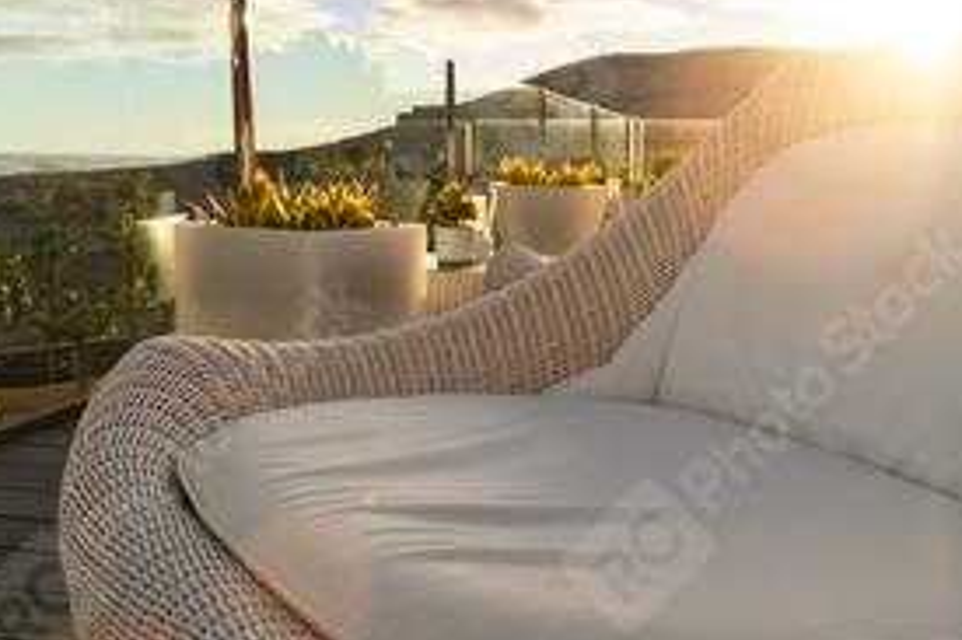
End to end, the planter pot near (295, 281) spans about forty-nine centimetres.
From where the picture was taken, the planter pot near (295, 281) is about two hundred forty-three centimetres away.
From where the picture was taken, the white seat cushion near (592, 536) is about one hundred seven centimetres away.
